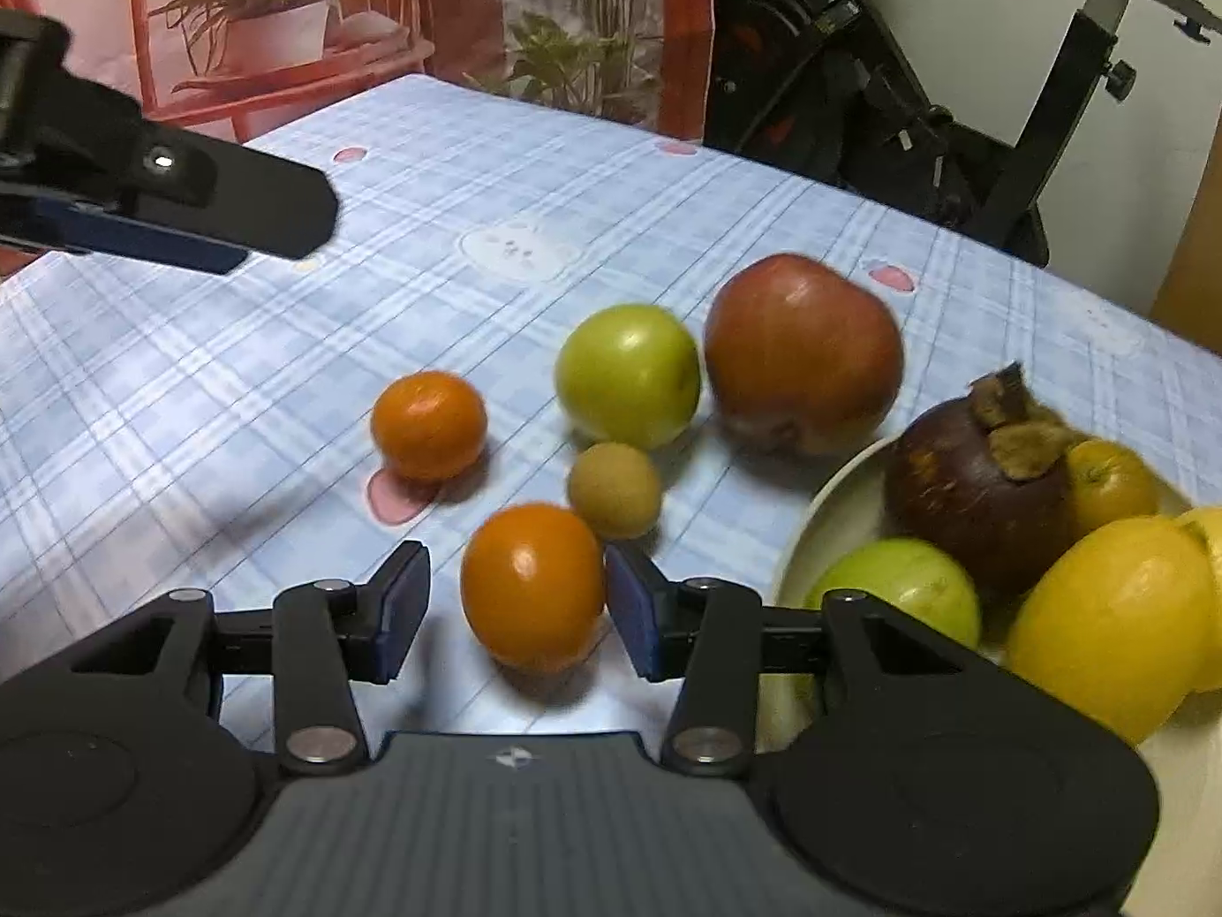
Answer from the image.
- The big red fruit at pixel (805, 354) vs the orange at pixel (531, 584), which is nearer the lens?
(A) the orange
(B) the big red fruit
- (A) the orange
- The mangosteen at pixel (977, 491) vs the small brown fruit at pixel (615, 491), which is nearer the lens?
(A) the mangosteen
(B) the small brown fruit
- (A) the mangosteen
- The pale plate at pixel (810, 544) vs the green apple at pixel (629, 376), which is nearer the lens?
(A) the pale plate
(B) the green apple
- (A) the pale plate
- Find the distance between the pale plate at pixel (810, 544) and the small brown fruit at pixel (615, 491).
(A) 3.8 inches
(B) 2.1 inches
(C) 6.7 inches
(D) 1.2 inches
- (B) 2.1 inches
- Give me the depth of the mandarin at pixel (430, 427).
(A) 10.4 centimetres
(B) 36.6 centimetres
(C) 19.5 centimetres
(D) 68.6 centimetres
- (C) 19.5 centimetres
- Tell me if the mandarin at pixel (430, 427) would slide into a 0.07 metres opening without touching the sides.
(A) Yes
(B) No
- (A) Yes
